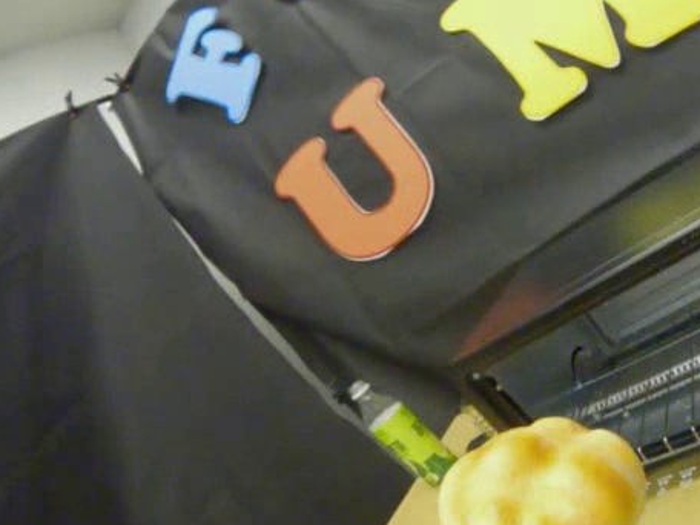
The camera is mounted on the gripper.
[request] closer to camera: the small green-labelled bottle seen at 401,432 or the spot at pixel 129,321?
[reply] Comparing the small green-labelled bottle seen at 401,432 with the spot at pixel 129,321, the nearer to the camera is the small green-labelled bottle seen at 401,432.
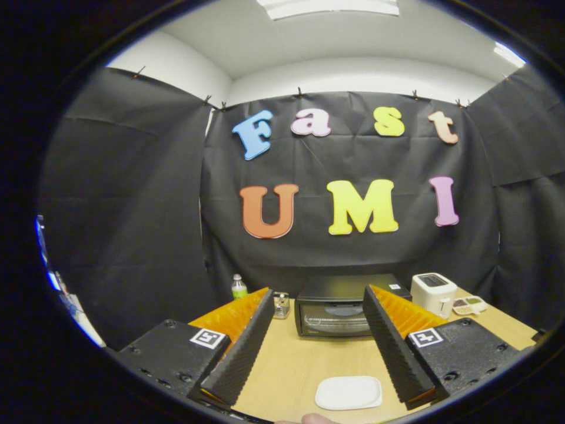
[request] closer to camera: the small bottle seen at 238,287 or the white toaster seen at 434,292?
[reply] Comparing the small bottle seen at 238,287 with the white toaster seen at 434,292, the nearer to the camera is the white toaster.
